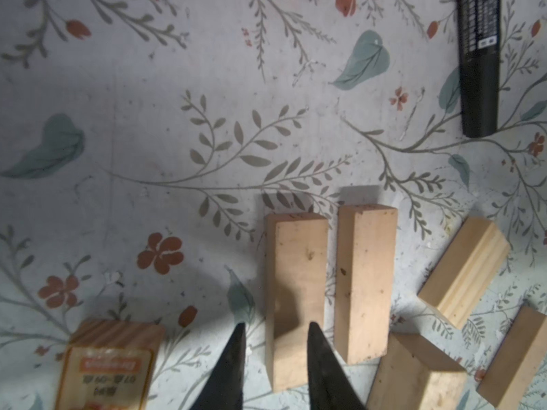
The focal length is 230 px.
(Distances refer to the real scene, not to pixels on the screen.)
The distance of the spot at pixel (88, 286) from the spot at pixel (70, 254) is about 1.3 cm.
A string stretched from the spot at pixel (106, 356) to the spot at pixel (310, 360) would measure 7.2 cm.
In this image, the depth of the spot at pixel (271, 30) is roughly 9.5 cm.
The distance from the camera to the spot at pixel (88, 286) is 8.9 cm.
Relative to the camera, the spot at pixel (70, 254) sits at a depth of 8.6 cm.
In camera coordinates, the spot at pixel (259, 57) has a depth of 9.5 cm.
